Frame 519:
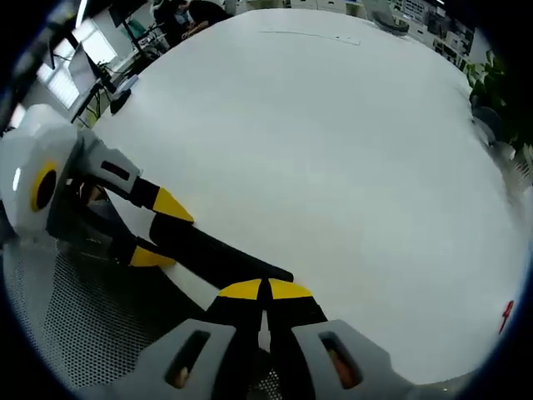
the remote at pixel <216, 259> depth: 143 millimetres
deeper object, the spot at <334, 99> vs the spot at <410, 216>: The spot at <334, 99>
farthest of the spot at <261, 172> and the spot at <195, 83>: The spot at <195, 83>
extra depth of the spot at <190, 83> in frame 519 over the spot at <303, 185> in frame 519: 112 millimetres
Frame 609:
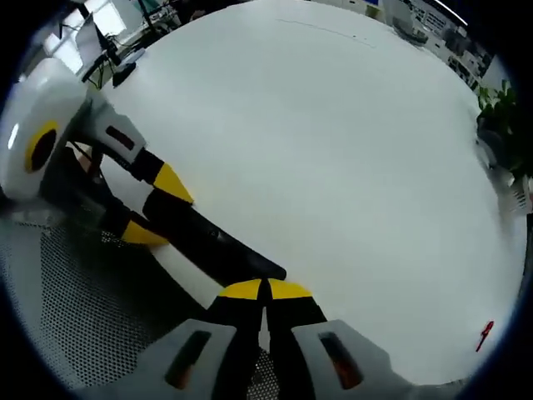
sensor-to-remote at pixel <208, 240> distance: 143 millimetres
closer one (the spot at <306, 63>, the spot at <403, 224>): The spot at <403, 224>
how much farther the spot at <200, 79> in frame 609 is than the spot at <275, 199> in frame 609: 66 millimetres
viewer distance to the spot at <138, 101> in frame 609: 231 millimetres
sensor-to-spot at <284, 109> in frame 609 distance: 182 millimetres
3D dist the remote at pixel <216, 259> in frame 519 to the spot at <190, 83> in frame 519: 327 millimetres
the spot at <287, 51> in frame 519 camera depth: 256 millimetres
